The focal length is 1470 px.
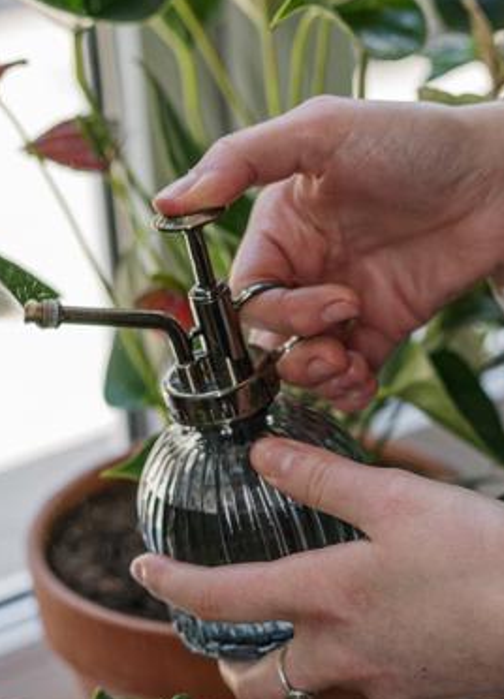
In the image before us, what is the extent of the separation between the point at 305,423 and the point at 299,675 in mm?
114

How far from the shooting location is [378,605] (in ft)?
1.96

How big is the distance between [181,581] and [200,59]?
0.56m

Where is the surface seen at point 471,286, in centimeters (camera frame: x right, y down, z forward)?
(12, -4, 83)

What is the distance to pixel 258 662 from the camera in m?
0.67

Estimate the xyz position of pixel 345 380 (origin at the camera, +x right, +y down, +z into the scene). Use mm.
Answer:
(49, 16, 775)

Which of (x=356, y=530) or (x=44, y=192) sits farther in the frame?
(x=44, y=192)

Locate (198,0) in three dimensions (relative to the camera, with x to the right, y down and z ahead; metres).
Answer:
(-0.03, -0.22, 0.95)

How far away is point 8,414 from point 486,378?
1.55 ft

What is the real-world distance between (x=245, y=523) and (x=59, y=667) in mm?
452

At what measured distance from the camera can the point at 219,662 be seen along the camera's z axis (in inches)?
27.8

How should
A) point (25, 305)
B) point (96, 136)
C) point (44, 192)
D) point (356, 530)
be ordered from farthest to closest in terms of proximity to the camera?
point (44, 192) > point (96, 136) > point (356, 530) > point (25, 305)

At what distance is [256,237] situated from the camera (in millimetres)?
767

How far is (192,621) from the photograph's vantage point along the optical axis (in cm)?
70

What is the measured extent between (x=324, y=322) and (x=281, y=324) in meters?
0.02

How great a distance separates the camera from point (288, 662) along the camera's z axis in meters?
0.64

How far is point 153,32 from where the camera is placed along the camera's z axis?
104 cm

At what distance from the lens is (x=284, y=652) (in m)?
0.64

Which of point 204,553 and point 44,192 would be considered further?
point 44,192

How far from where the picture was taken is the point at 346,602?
60cm

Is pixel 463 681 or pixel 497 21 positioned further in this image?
pixel 497 21

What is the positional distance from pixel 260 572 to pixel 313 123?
22cm

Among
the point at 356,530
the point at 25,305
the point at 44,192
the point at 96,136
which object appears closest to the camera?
the point at 25,305
